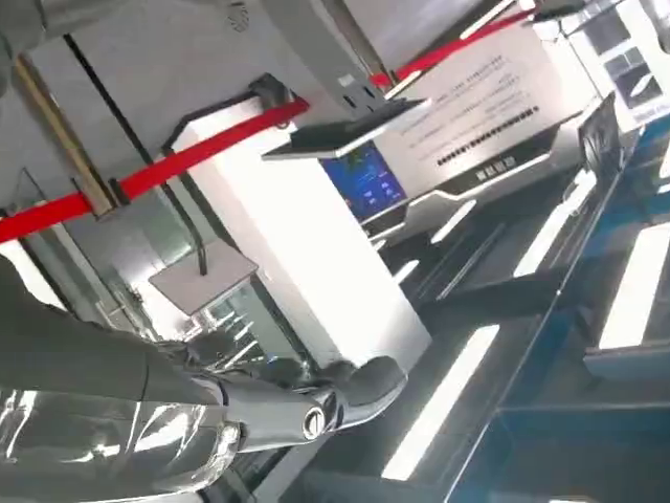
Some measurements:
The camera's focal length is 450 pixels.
please estimate depth for the surface at x=217, y=187
Answer in a sentence.
It's about 3.48 m away.

Could you check which is nearer to the camera, the surface at x=81, y=291 or the surface at x=499, y=418? Tell me briefly.
Should be the surface at x=499, y=418.

Which is nearest the camera out of the surface at x=516, y=130 and the surface at x=93, y=132? Answer in a sentence.
The nearer one is the surface at x=93, y=132.

What is the distance between the camera and the surface at x=291, y=50? Answer in a sentence.
It's 1.28 m away.

